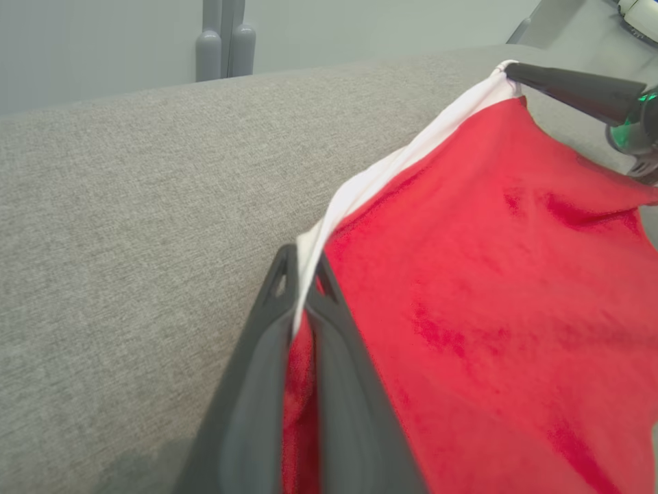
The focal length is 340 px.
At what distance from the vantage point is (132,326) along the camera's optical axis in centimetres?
11.3

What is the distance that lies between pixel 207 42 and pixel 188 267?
453 mm

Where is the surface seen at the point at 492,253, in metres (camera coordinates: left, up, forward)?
(-0.081, -0.003, 0.176)

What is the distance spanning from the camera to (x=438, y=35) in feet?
2.53

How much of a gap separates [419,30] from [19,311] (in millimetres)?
843

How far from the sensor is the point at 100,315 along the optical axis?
4.40 inches

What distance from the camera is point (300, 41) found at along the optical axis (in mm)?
564

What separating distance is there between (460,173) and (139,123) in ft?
0.60

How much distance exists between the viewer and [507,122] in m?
0.24

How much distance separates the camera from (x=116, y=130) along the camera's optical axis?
0.17 m

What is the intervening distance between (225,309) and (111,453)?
57 millimetres

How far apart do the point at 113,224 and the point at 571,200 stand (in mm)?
249

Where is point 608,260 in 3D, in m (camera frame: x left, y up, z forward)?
(-0.155, -0.007, 0.199)

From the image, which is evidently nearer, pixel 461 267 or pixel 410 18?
pixel 461 267

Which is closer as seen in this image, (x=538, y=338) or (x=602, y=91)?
(x=538, y=338)

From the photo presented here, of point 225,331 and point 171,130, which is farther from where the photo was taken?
point 171,130

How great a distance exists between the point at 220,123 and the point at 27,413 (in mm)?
162

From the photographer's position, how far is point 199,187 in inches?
6.18

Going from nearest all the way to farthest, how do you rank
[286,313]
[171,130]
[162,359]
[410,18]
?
[286,313] → [162,359] → [171,130] → [410,18]

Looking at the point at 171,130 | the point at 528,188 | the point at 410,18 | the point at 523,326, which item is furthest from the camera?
the point at 410,18

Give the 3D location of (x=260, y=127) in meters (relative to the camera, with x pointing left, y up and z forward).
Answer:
(0.041, 0.072, 0.197)

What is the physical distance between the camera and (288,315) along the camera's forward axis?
77 mm

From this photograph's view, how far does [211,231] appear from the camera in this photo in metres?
0.14
